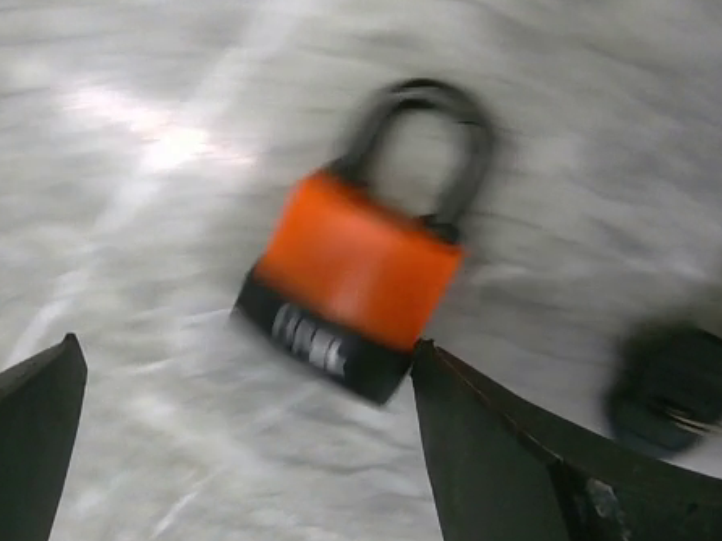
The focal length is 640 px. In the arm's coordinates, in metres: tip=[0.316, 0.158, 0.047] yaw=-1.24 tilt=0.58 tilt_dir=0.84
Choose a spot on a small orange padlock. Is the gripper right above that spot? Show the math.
Small orange padlock: at (348, 282)
Going straight down, the gripper lands at: (255, 347)
Error right in the picture ≈ 0.022 m
Error up in the picture ≈ 0.019 m
Picture right, in the arm's axes = (cos(yaw), sin(yaw)) = (cos(-1.24), sin(-1.24)) = (0.325, -0.946)
Picture up, in the arm's axes = (-sin(yaw), cos(yaw)) = (0.946, 0.325)
Move = error right · picture right + error up · picture up = 0.022 · (0.325, -0.946) + 0.019 · (0.946, 0.325) = (0.025, -0.015) m
Goal = tip + move = (0.316, 0.158) + (0.025, -0.015) = (0.341, 0.143) m
Length of the move = √(0.025² + (-0.015)²) = 0.029 m
Lined up (within 0.02 m)? 0.029 ≥ 0.02, so no
